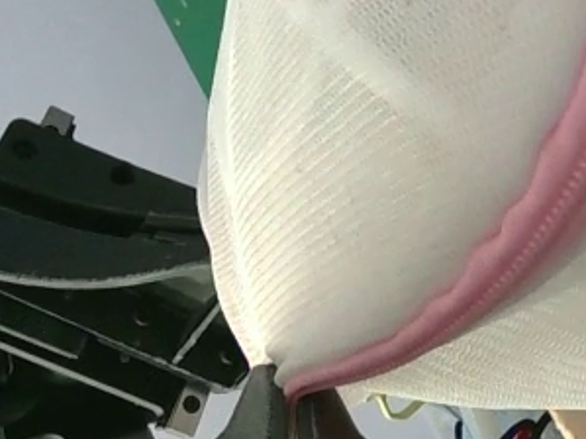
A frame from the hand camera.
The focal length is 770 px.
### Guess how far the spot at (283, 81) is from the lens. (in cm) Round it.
15 centimetres

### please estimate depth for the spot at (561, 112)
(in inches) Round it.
5 inches

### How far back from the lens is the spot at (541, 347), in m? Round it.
0.15 metres

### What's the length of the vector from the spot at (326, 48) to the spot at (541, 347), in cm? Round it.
7 centimetres

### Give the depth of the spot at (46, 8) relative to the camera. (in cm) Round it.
75 centimetres

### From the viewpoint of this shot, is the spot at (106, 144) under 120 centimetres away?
yes

